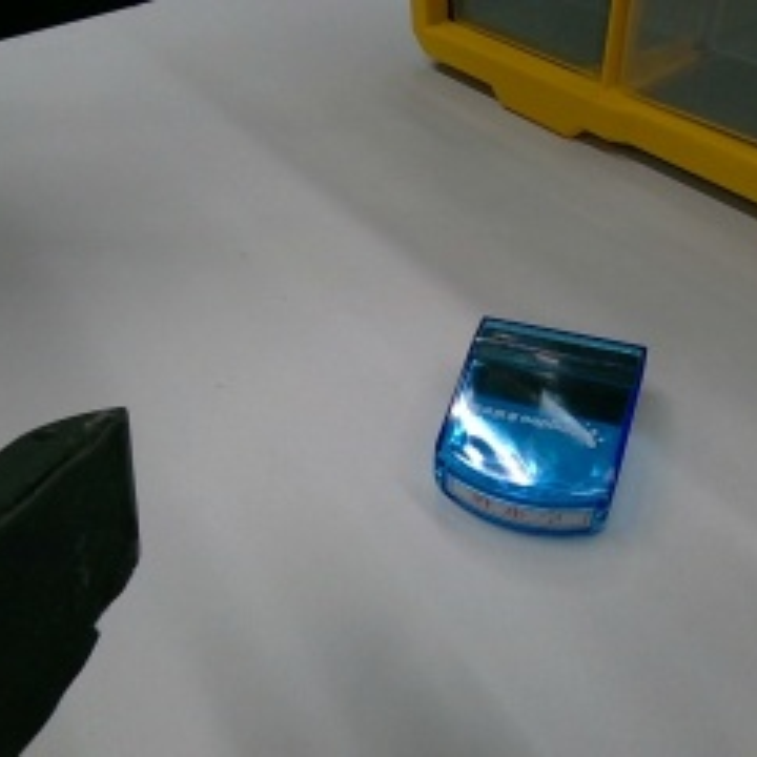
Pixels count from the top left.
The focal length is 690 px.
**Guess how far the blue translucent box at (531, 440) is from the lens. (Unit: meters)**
0.179 m

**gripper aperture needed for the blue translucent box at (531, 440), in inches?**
1.8 in

